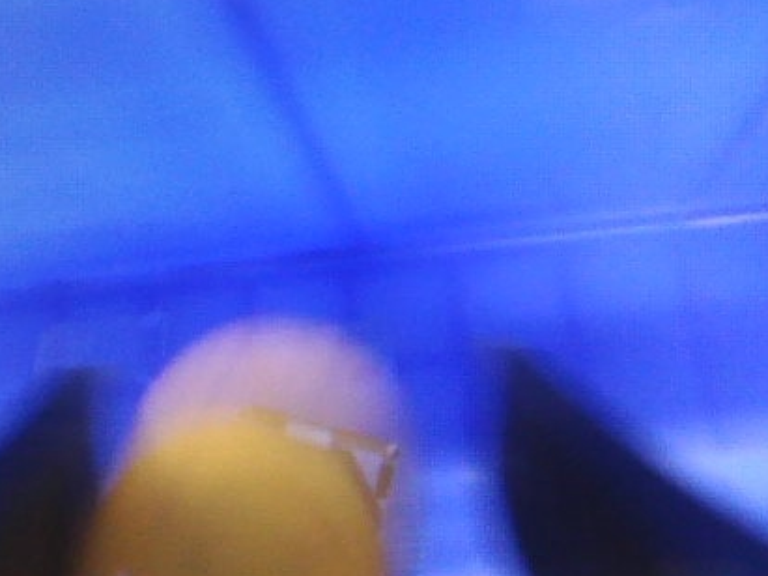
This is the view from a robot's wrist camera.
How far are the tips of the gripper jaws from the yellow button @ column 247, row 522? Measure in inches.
0.5
